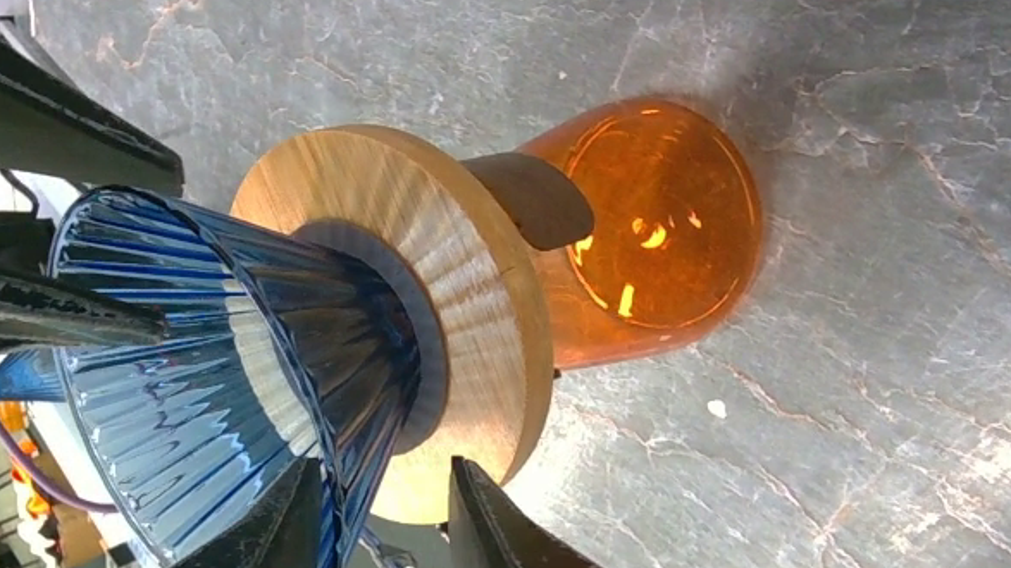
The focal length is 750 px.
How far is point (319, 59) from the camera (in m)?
0.374
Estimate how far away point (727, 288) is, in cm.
25.0
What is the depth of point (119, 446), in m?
0.187
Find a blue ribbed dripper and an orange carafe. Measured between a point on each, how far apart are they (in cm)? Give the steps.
Blue ribbed dripper: pixel (202, 386), depth ≈ 19.6 cm
Orange carafe: pixel (658, 138), depth ≈ 24.7 cm
Gap in the image plane ≈ 16.2 cm
Depth gap = 24.7 − 19.6 = 5.1 cm
Total distance = √(gap in the image plane² + depth gap²) = √(16.2² + 5.1²) = 17.0 cm
